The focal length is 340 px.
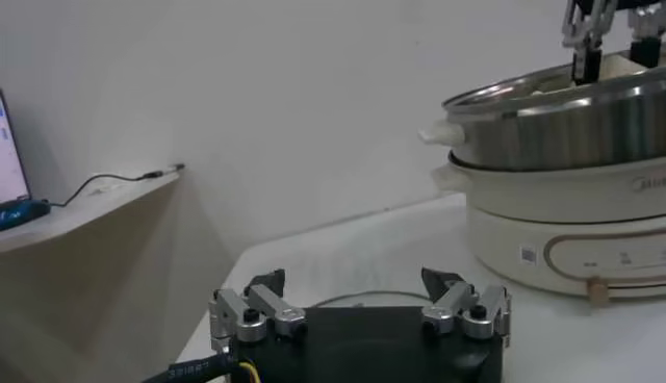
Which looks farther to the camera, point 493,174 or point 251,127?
point 251,127

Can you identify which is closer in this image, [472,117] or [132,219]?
[472,117]

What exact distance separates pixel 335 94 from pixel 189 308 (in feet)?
2.054

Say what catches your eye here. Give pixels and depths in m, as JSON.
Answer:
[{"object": "steamer", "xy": [562, 115], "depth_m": 0.294}]

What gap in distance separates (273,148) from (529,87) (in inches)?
19.06

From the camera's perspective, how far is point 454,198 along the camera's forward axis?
0.721m

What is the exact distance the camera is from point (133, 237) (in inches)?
31.45

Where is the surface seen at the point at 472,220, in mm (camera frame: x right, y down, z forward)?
(175, 32, 438)

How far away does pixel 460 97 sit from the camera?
0.493 m

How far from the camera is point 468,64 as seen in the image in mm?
676

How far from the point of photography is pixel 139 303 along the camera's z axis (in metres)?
0.846

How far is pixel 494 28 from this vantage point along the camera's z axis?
2.154 feet

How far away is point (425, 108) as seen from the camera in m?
0.702

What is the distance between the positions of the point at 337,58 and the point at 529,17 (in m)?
0.375

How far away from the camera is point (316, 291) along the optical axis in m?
0.512

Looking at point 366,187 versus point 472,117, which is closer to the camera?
point 472,117

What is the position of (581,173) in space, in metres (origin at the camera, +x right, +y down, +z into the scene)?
(0.215, -0.019, 0.297)

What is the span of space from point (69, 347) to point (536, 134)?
3.775 feet
